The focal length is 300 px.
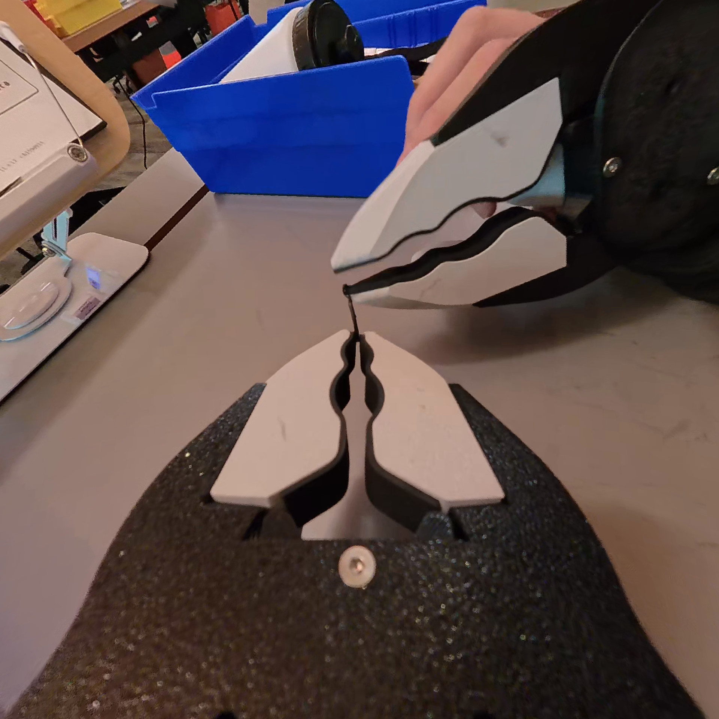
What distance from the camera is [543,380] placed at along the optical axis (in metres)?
0.169

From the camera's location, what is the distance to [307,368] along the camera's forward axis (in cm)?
10.1

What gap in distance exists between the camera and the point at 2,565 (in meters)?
0.185

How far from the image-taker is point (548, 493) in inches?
2.52

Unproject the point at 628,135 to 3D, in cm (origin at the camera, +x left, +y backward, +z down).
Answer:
(-8.9, -10.0, -7.4)

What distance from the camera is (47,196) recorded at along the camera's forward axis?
221mm

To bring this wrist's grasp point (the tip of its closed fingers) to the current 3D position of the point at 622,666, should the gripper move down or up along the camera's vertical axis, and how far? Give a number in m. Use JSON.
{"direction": "down", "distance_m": 0.051}

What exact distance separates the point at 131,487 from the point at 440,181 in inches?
9.54

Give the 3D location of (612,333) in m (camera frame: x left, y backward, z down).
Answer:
(-0.145, -0.173, -0.015)

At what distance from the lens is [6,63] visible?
0.217m

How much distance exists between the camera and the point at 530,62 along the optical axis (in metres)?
0.090

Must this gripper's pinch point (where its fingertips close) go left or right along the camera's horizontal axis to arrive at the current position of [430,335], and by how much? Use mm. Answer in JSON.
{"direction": "right", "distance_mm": 48}

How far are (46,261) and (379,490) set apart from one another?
0.510m

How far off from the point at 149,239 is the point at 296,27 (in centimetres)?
26.3

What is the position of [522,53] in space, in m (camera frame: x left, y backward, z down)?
(-0.048, -0.089, -0.090)

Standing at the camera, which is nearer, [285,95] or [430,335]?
[430,335]

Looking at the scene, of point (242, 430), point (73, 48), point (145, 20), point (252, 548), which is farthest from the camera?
point (145, 20)

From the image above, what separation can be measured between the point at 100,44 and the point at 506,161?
2045mm

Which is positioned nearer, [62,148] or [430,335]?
[430,335]

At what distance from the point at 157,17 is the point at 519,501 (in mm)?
2323

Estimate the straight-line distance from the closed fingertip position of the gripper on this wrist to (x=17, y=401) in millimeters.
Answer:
320

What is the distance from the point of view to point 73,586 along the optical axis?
0.554ft

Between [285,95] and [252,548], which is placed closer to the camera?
[252,548]

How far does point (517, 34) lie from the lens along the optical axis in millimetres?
119

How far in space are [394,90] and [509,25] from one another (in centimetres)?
10.3

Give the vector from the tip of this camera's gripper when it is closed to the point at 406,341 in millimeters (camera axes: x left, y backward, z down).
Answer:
(-32, -59, -1)

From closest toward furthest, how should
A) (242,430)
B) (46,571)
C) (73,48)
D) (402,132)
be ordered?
(242,430) < (46,571) < (402,132) < (73,48)
